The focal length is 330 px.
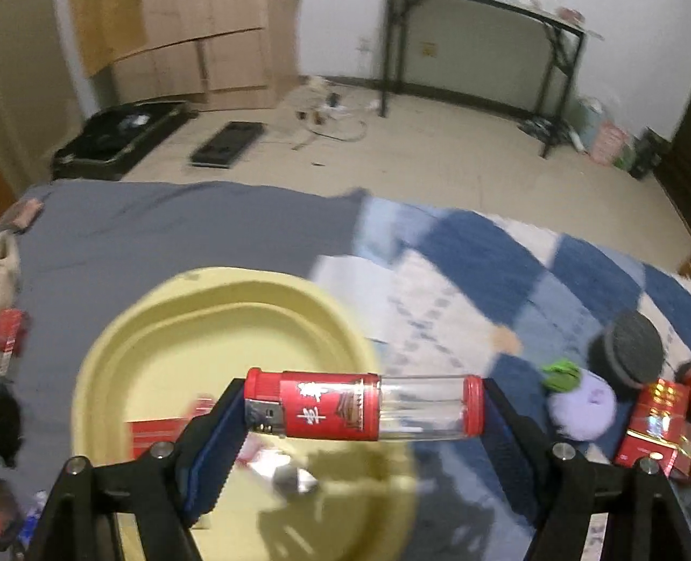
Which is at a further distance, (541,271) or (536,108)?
(536,108)

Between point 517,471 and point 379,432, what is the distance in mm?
46

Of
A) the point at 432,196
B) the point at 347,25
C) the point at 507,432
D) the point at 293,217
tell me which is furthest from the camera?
the point at 347,25

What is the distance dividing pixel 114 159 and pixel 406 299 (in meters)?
1.438

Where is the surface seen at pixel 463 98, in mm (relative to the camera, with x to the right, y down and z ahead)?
(707, -1131, 1720)

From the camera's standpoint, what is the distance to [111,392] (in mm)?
229

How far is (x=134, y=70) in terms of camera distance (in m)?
1.359

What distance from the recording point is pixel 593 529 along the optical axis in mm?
157

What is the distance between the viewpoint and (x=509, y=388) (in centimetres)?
23.9

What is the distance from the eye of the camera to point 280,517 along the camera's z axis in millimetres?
189

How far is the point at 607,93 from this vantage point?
1338mm

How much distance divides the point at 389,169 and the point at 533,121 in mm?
1111

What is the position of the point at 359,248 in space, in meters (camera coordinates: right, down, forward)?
(0.013, -0.032, 0.323)

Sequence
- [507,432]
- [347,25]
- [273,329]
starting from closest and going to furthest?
[507,432] → [273,329] → [347,25]

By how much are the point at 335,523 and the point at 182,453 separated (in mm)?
172

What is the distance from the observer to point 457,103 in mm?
1750

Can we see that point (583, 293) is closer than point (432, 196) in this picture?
Yes

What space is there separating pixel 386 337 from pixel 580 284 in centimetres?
22.2

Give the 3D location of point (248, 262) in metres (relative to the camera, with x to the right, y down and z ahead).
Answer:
(-0.098, -0.019, 0.327)

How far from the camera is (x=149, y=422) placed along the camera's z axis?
220 millimetres

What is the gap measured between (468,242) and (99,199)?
50.8 centimetres

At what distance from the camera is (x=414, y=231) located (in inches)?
13.09

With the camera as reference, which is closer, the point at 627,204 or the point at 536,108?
the point at 627,204
